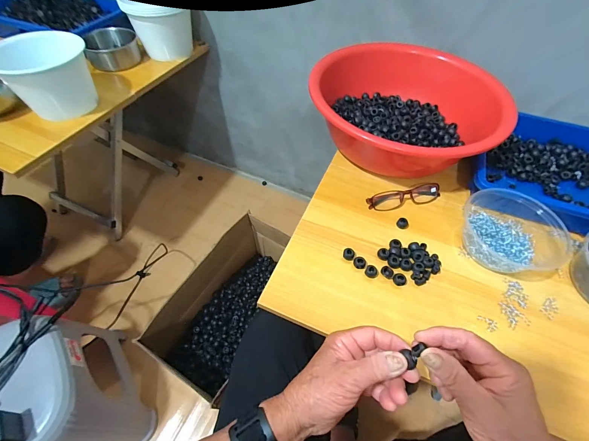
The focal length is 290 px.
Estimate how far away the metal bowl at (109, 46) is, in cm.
74.3
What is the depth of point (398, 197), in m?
0.496
